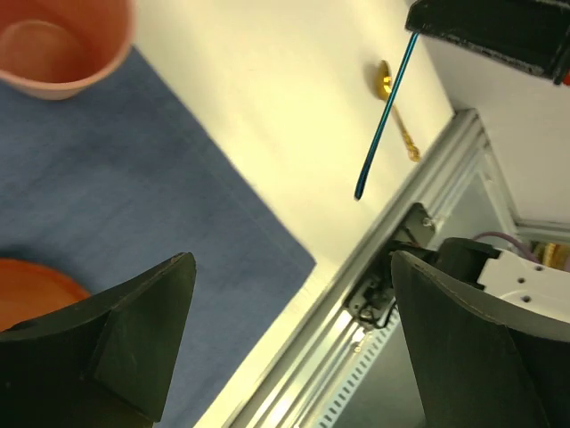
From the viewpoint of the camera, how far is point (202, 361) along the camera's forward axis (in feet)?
1.20

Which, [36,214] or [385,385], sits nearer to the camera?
[36,214]

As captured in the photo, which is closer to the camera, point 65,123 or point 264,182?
point 65,123

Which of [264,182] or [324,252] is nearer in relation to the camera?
[264,182]

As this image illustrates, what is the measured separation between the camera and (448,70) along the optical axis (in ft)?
1.83

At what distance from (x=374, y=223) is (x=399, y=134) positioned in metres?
0.14

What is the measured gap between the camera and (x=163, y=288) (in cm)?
11.4

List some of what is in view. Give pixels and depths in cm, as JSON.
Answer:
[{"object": "pink cup", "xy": [49, 45], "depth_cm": 26.7}]

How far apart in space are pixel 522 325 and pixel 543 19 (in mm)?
137

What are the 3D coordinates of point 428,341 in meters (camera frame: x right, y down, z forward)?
(0.043, 0.039, 0.107)

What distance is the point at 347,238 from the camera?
1.528ft

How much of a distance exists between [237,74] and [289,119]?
76 millimetres

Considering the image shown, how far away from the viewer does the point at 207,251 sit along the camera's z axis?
355 millimetres

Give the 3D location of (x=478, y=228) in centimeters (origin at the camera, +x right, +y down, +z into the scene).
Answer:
(35.2, 2.6, 64.4)

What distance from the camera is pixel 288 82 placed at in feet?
1.28

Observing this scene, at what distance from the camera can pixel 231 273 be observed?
0.37 metres

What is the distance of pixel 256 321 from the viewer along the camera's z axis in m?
0.40

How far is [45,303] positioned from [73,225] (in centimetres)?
6.6
